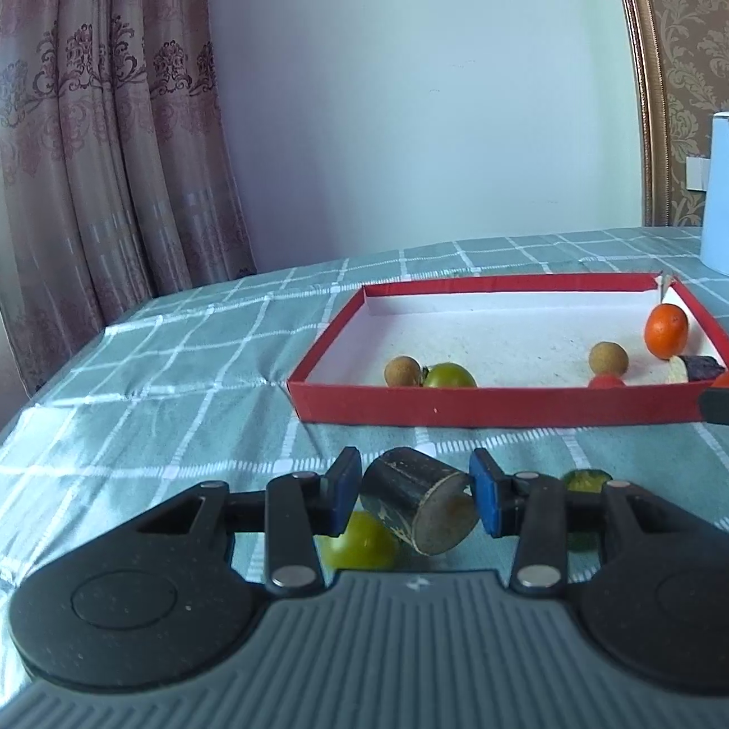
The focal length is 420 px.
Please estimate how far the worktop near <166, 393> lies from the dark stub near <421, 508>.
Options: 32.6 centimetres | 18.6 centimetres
32.6 centimetres
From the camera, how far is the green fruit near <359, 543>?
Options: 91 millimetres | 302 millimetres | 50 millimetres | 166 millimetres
166 millimetres
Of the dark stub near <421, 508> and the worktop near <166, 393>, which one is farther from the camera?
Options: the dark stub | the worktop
the worktop
